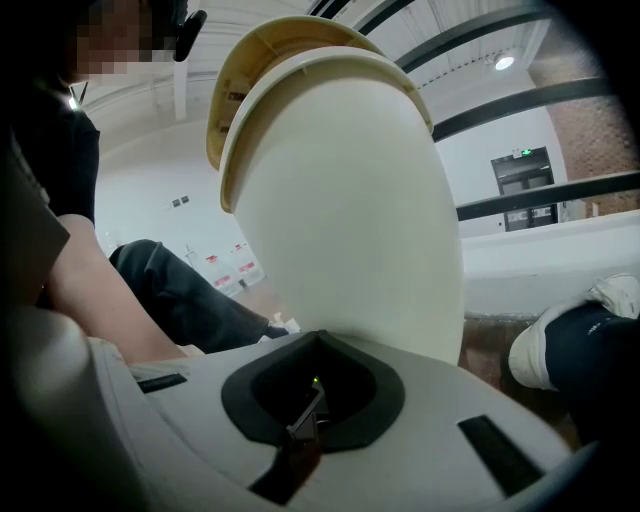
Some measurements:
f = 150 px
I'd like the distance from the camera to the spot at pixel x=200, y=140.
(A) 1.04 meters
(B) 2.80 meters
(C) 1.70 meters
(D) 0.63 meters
(C)
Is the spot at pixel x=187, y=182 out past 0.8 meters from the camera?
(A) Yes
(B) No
(A)
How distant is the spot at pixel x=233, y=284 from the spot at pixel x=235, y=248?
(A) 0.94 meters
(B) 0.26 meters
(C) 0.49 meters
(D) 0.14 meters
(C)
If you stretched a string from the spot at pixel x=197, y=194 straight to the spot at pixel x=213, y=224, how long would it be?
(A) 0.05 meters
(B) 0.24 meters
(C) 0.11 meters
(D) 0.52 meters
(D)
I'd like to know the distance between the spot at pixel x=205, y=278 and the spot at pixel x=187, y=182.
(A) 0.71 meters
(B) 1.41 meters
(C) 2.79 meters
(B)
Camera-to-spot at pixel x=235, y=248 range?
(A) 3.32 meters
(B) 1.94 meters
(B)
